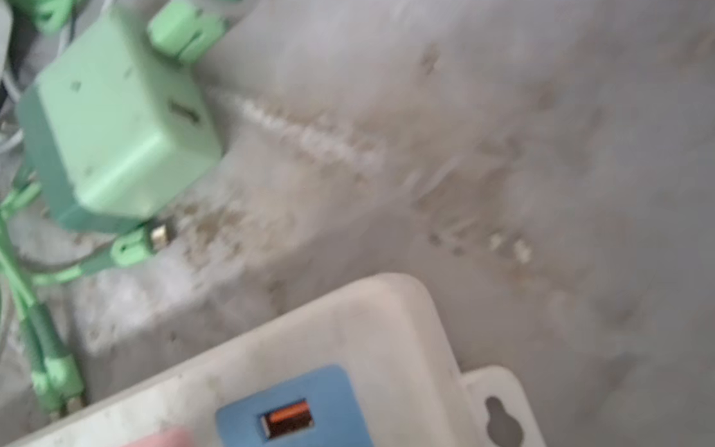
The distance between the lens and the spot at pixel (658, 121) is 9.0 centimeters.
From the spot at pixel (684, 20) to the spot at pixel (676, 384) it is 6.6 centimeters.
The distance separating the spot at pixel (153, 144) and the spot at pixel (489, 227) is roughly 8.3 centimeters.
The distance from the camera to the spot at pixel (684, 20) comes out to 9.0 centimeters.
